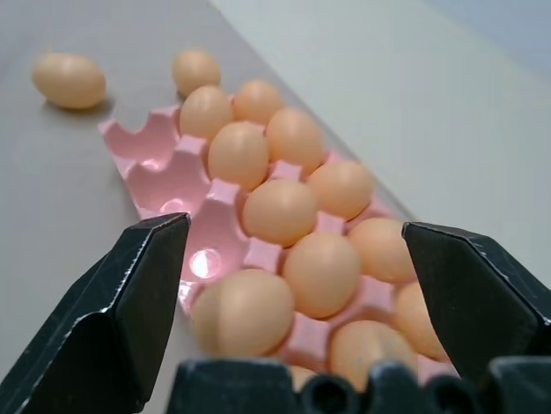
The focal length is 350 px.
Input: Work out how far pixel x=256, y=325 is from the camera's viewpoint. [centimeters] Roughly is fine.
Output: approx. 15 centimeters
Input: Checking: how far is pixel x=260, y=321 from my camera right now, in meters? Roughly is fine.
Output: approx. 0.15 meters
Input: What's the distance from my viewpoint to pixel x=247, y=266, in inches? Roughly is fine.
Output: approx. 7 inches
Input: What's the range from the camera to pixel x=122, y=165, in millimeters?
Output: approx. 212 millimeters
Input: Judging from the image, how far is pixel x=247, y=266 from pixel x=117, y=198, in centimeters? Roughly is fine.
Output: approx. 11 centimeters
